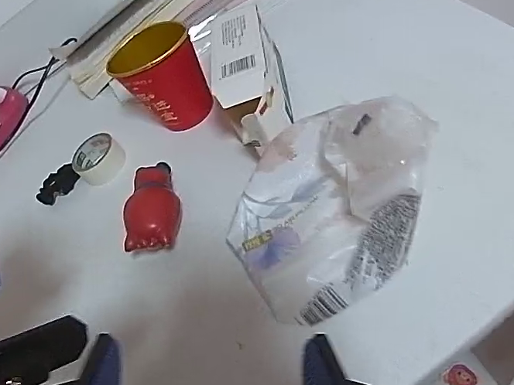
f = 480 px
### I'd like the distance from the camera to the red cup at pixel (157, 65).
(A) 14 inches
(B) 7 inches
(A) 14 inches

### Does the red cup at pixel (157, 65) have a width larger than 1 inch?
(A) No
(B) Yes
(B) Yes

